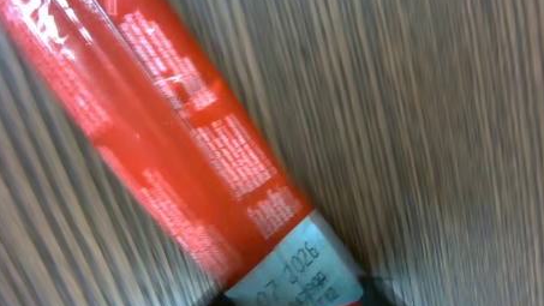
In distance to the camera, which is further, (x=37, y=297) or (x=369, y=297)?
(x=37, y=297)

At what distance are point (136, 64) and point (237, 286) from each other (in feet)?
0.17

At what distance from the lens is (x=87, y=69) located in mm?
83

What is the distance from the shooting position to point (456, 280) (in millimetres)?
97

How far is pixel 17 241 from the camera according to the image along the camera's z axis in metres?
0.10

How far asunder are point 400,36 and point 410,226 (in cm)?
4.5

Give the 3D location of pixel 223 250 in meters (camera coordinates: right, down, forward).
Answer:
(-0.011, 0.022, 0.089)

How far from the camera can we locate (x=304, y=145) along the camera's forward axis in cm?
9.2

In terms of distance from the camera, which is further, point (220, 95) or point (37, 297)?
point (37, 297)

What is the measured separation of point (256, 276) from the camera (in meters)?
0.09

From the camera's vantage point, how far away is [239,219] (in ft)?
0.29

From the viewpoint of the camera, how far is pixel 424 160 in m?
0.09

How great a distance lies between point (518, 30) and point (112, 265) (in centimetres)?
11.3

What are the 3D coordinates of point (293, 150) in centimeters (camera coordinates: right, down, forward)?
(0.5, -0.1, 9.2)

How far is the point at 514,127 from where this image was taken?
86mm

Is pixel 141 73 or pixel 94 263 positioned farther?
pixel 94 263

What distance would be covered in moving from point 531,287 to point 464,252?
21 mm

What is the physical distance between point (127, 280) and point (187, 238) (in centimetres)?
2.7

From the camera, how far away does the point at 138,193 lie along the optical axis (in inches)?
3.53

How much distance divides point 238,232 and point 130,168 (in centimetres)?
2.7

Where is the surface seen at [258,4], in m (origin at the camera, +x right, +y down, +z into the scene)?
(-0.003, -0.032, 0.085)
